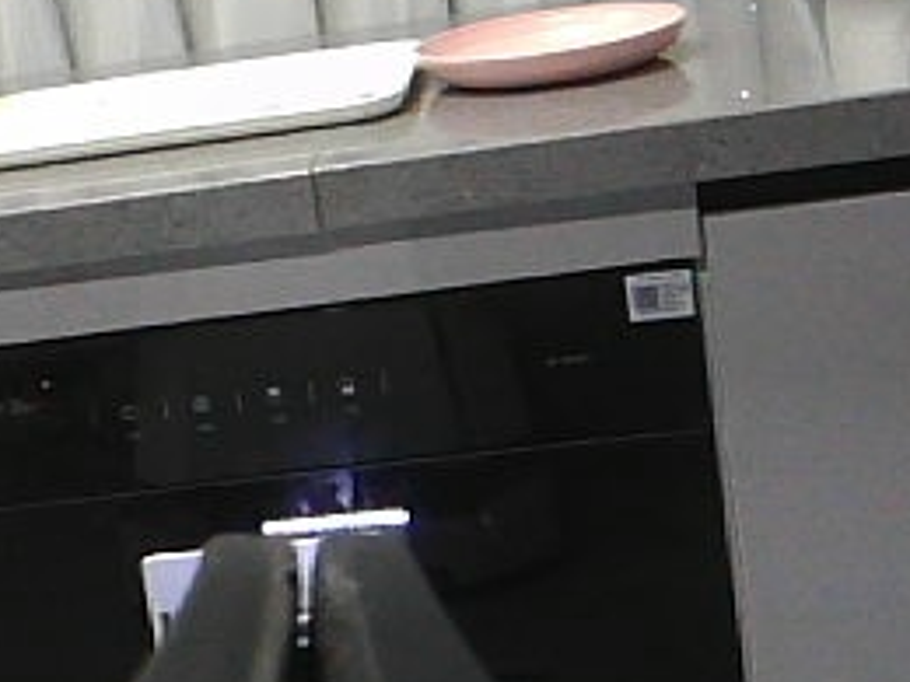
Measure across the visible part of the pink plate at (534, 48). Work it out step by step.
Physical size ~ 18.0 cm
Endpoints: (418, 65), (681, 27)
Size in pixels = sqrt((681 - 418)**2 + (65 - 27)**2) = 266 px
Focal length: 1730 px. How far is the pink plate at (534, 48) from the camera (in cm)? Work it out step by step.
Depth = focal length * physical size / size in pixels = 1730 * 18.0 / 266 = 117.1 cm
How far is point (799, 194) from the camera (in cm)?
102.2
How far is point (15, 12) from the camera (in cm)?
167.5
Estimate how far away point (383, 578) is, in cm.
9.4
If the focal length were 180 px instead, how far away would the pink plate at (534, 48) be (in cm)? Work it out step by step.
Depth = focal length * physical size / size in pixels = 180 * 18.0 / 266 = 12.2 cm
